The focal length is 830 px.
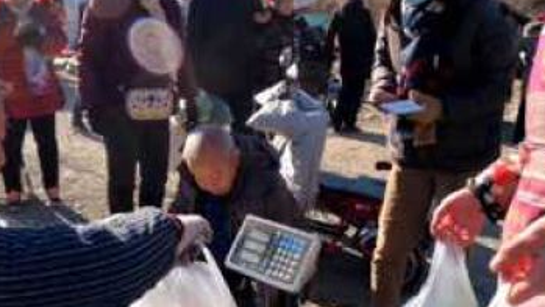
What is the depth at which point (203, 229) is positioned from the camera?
77.5 inches

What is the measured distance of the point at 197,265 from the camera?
7.32 ft

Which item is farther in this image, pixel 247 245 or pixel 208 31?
pixel 208 31

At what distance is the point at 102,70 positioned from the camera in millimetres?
4911

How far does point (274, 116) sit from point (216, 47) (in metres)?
1.07

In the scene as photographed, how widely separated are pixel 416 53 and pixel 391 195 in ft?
2.00

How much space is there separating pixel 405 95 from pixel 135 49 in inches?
77.8

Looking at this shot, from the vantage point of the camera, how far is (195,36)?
589 centimetres

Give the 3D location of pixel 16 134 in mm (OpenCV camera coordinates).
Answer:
(-1747, -124, 5870)

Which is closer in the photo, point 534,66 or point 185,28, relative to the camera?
point 534,66

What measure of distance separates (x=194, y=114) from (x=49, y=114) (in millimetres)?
1067

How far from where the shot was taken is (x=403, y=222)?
3.45 m

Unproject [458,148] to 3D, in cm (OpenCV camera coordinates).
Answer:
(77, -2, 340)

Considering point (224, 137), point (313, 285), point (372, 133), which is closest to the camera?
point (224, 137)

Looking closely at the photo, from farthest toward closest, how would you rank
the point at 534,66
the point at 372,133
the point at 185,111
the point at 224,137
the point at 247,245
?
the point at 372,133
the point at 185,111
the point at 224,137
the point at 247,245
the point at 534,66

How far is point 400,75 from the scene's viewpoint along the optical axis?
11.8ft

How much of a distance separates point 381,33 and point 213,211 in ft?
3.80

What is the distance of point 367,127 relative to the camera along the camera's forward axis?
10408 mm

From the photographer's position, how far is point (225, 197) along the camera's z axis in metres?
3.39

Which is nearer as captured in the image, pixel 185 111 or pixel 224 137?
pixel 224 137

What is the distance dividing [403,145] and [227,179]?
0.75 m

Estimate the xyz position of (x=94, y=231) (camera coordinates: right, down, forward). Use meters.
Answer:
(-0.35, 0.16, 1.69)

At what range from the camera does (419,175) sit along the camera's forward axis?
3443mm
